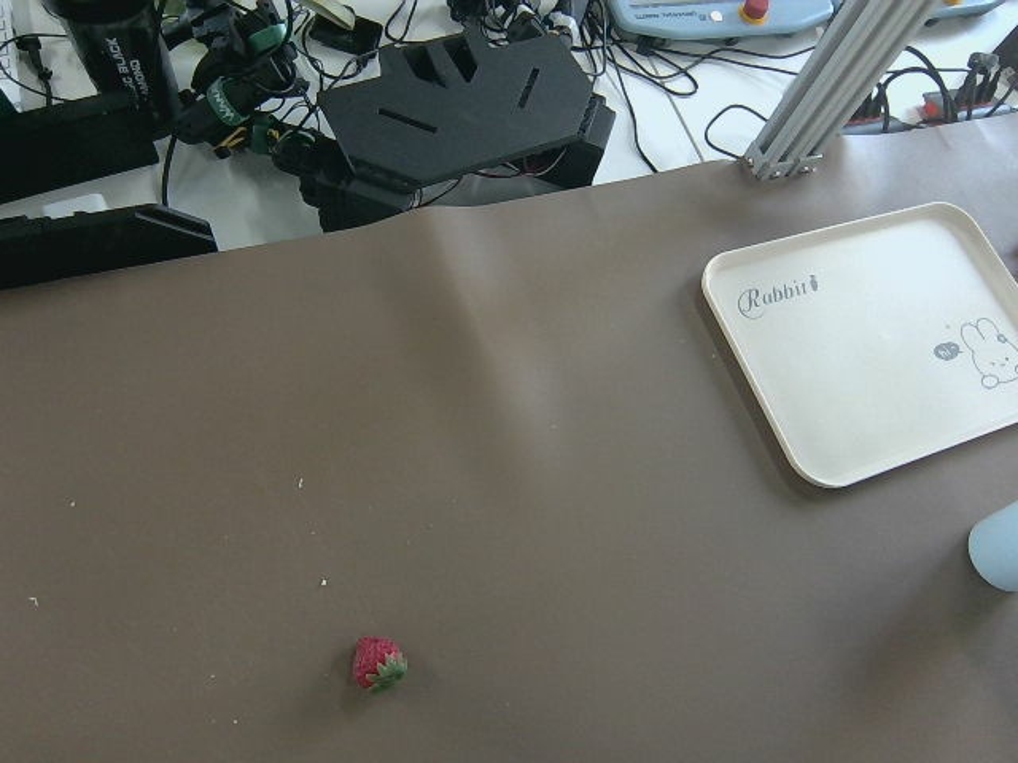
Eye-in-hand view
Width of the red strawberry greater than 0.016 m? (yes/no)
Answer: Yes.
